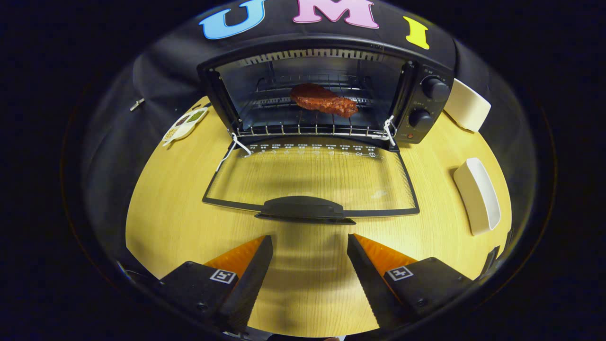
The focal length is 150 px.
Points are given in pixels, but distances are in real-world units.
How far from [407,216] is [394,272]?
0.439ft

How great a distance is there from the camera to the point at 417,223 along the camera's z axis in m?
0.162

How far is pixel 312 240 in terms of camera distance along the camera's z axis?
0.548 feet

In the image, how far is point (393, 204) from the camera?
17.7 centimetres

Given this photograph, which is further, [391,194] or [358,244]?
[391,194]

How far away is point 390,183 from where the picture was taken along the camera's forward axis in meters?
0.194

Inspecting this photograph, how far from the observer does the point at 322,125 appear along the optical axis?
218 millimetres

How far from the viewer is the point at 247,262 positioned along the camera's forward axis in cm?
9.1

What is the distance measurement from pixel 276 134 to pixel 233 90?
111mm

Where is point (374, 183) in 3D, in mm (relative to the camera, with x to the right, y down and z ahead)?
(91, 11, 197)

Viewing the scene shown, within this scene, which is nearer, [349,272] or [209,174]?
[349,272]

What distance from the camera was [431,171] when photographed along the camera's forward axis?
0.209m

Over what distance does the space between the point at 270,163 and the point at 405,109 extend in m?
0.220

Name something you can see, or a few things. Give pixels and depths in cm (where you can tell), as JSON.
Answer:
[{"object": "white rectangular dish", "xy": [478, 196]}, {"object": "black toaster oven", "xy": [416, 102], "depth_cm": 14.2}, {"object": "wire rack", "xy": [284, 128]}]

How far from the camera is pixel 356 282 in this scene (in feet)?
0.431

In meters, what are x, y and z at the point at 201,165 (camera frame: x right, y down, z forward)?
(-0.206, -0.025, 0.251)

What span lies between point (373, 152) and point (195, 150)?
35.8 centimetres

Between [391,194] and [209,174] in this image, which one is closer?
[391,194]
